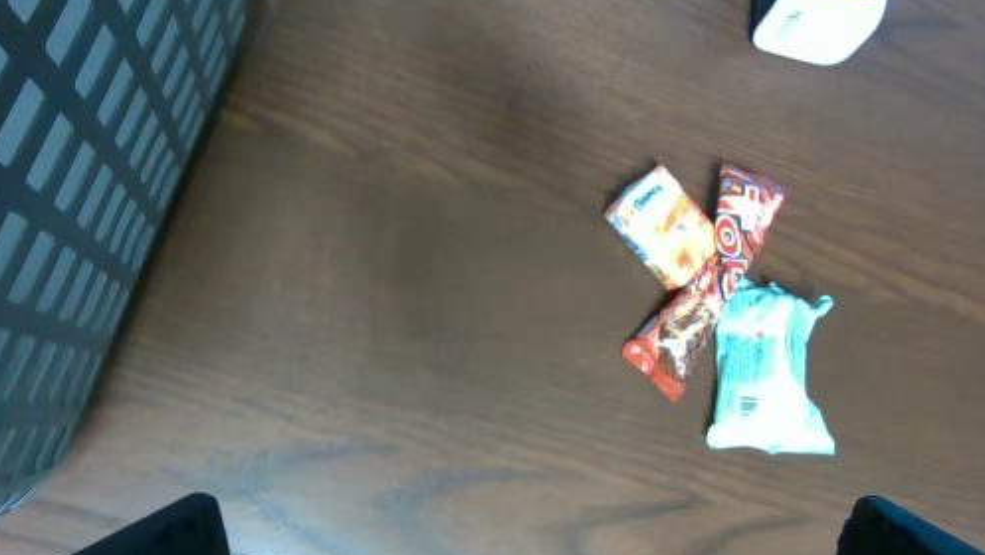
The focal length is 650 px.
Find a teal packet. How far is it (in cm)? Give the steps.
Position in the image: (767, 419)
Endpoints: (769, 452), (781, 290)
Size in the image = sqrt((781 - 769)^2 + (452 - 290)^2) = 162 px
Real size: about 11.9 cm
Distance = focal length * real size / size in the image = 650 * 11.9 / 162 = 47.7 cm
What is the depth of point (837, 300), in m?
0.51
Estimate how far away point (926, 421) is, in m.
0.51
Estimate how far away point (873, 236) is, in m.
0.53
